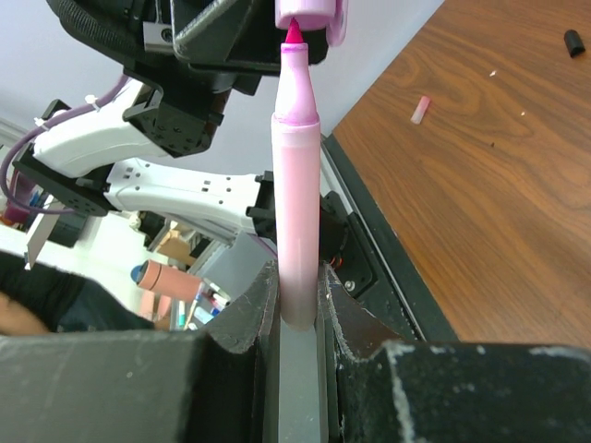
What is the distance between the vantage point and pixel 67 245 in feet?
8.65

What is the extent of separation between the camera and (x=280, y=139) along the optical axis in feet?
0.33

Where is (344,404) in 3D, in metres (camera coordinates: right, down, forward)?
(0.007, 0.029, 0.059)

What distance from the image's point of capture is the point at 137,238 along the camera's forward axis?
3021 mm

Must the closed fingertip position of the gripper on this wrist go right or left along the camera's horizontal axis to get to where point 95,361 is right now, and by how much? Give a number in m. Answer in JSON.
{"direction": "left", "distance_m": 0.018}

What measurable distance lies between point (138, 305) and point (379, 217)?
2.62 metres

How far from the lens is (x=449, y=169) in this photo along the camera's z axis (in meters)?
0.44

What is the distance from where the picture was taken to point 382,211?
49.8cm

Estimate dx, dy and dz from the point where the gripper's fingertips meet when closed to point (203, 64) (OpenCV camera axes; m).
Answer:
(-0.041, -0.087, 0.003)

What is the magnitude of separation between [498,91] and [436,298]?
0.26 m

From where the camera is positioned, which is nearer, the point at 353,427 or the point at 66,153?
the point at 353,427

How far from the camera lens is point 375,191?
0.53m

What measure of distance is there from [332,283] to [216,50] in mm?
99

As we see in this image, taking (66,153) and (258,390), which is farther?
(66,153)

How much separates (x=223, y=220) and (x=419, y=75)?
0.37m

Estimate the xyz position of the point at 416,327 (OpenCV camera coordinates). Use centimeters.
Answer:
(12.1, 10.6, 38.4)

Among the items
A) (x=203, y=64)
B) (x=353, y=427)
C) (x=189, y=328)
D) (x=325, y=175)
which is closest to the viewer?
(x=353, y=427)

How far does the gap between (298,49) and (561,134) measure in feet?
1.18

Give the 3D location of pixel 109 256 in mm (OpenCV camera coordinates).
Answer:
(-1509, 225, 2813)

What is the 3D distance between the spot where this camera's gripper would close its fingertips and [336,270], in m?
0.36

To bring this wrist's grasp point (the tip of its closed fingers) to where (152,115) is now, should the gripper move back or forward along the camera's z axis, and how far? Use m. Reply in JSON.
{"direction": "forward", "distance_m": 0.135}

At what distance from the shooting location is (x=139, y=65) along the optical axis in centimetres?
25.5

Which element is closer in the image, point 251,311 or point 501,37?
point 251,311

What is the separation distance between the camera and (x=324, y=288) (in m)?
0.11

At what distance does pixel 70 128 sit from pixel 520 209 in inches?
17.72

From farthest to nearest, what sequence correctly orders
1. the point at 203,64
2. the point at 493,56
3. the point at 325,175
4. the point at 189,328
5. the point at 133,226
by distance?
the point at 133,226 > the point at 189,328 > the point at 325,175 > the point at 493,56 > the point at 203,64

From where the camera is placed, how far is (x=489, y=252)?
1.160 ft
